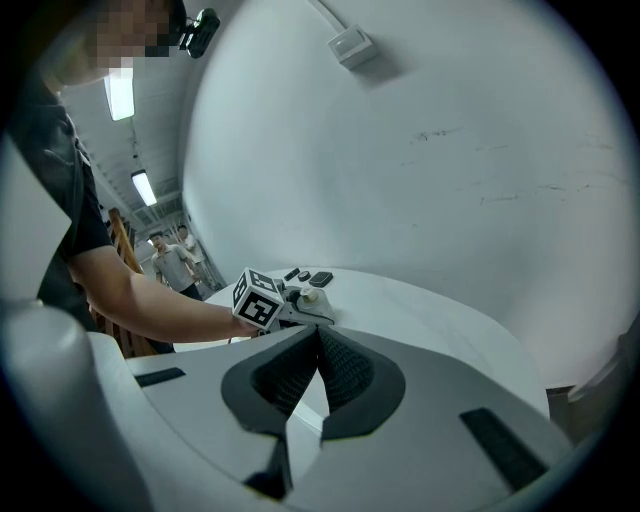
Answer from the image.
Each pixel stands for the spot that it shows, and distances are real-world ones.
**Question:** How far does point 390,268 sit from point 305,334?
**Answer:** From point 305,334 to point 390,268 it is 0.395 meters.

**Question:** How far does point 194,148 sit from point 354,124?
**Answer:** From point 354,124 to point 194,148 it is 1.584 meters.

**Question:** How far does point 408,206 sit from point 212,154?
**Answer:** From point 212,154 to point 408,206 it is 1.212 meters.

**Question:** What's the depth to point 212,154?
**Answer:** From where the picture was taken, point 212,154 is about 0.799 meters away.

**Question:** Tell me: point 390,268 or point 408,206, which is nearer the camera?
**Answer:** Point 390,268 and point 408,206 differ in depth, and the closer of them is point 408,206.

